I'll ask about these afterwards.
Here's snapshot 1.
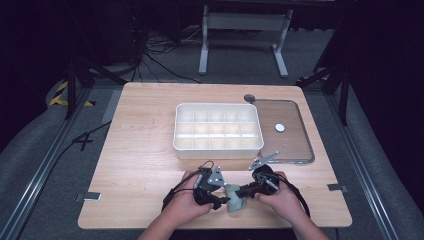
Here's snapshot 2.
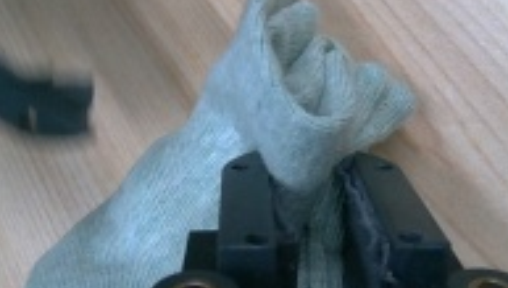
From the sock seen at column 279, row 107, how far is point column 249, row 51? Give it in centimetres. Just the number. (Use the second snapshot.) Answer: 1.3
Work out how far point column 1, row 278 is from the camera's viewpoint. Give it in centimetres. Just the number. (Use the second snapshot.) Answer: 15.1
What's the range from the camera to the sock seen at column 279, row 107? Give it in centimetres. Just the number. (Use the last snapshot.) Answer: 8.4
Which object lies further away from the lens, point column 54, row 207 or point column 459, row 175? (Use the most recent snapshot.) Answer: point column 54, row 207
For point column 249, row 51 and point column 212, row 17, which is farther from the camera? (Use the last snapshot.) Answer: point column 212, row 17
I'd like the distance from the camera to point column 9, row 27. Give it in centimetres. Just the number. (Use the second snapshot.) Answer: 17.8
